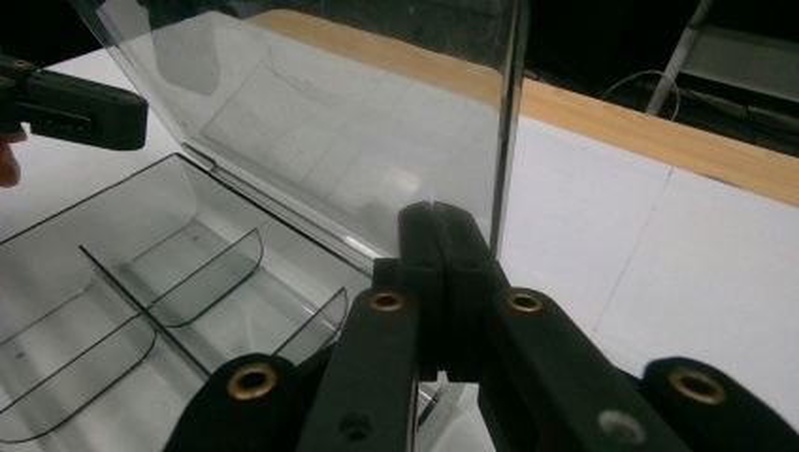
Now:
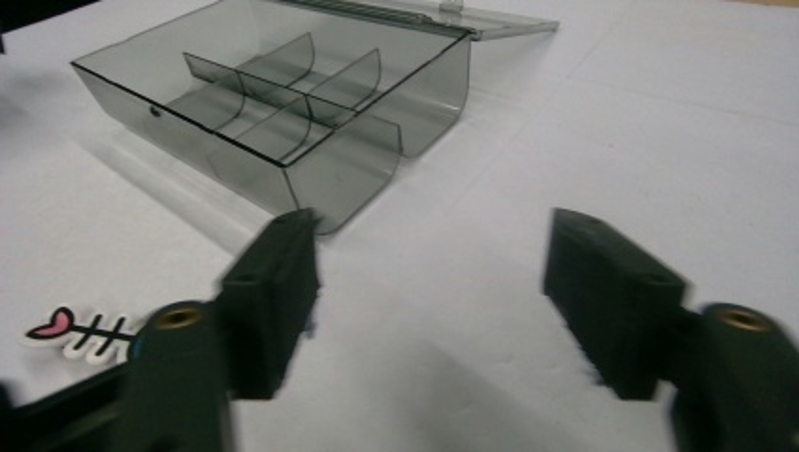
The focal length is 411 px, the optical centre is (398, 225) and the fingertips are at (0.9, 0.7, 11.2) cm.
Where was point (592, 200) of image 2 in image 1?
out of view
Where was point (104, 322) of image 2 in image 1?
out of view
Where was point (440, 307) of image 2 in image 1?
out of view
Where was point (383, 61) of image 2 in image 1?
[350, 303]
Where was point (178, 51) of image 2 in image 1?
[71, 244]
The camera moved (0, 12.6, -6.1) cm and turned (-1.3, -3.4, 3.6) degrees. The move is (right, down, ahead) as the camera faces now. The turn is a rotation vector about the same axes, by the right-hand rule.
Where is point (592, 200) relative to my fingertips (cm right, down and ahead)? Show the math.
In image 1: out of view, so can't triangulate
Depth ≈ 17.4 cm
Right of the camera = (x − centre x) × depth ÷ focal length = (592 − 398) × 17.4 ÷ 411 = 8.2 cm
Down from the camera = (y − centre y) × depth ÷ focal length = (200 − 225) × 17.4 ÷ 411 = -1.1 cm
From the fingertips = (right, down, depth) − fingertips = (8.2, -1.1, 17.4) − (0.9, 0.7, 11.2) = (7.3, -1.8, 6.2) cm
Between the fingers? no
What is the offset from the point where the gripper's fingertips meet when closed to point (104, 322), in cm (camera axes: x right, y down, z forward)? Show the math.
In image 1: out of view, so can't triangulate
Depth ≈ 14.7 cm
Right of the camera = (x − centre x) × depth ÷ focal length = (104 − 398) × 14.7 ÷ 411 = -10.5 cm
Down from the camera = (y − centre y) × depth ÷ focal length = (322 − 225) × 14.7 ÷ 411 = 3.5 cm
From the fingertips = (right, down, depth) − fingertips = (-10.5, 3.5, 14.7) − (0.9, 0.7, 11.2) = (-11.4, 2.8, 3.5) cm
Between the fingers? no
